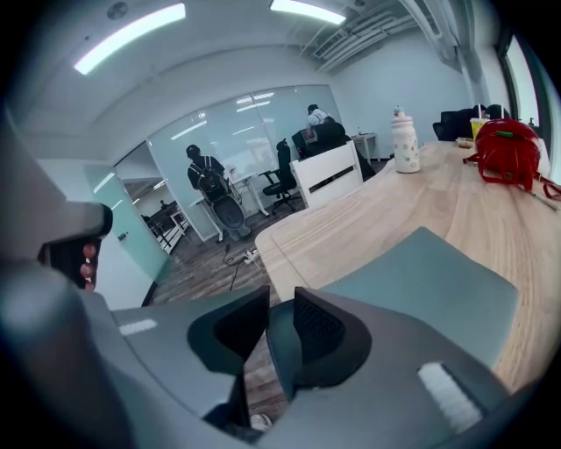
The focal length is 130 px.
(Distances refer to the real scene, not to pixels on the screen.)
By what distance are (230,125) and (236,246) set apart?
2195 mm

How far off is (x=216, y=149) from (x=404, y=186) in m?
2.71

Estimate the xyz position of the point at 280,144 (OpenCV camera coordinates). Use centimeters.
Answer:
(-5.1, -132.2, 206.8)

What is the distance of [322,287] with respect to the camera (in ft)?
0.46

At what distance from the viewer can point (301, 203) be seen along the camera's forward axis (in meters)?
2.26

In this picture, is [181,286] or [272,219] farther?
[272,219]

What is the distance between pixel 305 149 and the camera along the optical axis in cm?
231.8

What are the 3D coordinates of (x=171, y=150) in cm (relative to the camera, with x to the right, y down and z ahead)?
(-200.7, -127.9, 177.9)

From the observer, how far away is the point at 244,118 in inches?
82.80

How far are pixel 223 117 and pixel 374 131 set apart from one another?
3.31 metres

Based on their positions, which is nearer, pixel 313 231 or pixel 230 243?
pixel 313 231

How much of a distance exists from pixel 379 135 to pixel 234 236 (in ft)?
12.39

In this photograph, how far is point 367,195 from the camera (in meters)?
0.28

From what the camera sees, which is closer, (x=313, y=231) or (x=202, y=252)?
(x=313, y=231)

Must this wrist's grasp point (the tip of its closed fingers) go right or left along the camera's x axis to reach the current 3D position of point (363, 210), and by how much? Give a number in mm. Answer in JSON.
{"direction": "right", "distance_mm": 165}

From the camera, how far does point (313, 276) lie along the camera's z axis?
0.16m

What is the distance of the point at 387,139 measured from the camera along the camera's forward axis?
2258 millimetres

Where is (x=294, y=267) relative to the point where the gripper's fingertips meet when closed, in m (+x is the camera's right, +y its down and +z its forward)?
(0.024, 0.014, 0.078)

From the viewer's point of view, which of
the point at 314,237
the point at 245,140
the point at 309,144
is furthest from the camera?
the point at 245,140

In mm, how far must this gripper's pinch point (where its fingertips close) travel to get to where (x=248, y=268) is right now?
1342

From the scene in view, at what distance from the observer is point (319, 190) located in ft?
1.61

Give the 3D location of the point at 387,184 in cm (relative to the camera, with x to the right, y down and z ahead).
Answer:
(27.5, -9.8, 29.0)

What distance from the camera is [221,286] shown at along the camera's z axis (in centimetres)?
120.9

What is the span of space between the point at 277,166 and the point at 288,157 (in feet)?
2.28

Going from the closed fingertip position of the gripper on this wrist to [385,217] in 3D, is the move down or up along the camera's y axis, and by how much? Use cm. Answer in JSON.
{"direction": "up", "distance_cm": 6.1}

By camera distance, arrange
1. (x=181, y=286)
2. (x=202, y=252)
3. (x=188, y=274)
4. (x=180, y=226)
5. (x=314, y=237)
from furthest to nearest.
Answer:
1. (x=180, y=226)
2. (x=202, y=252)
3. (x=188, y=274)
4. (x=181, y=286)
5. (x=314, y=237)

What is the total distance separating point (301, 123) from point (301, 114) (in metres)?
0.22
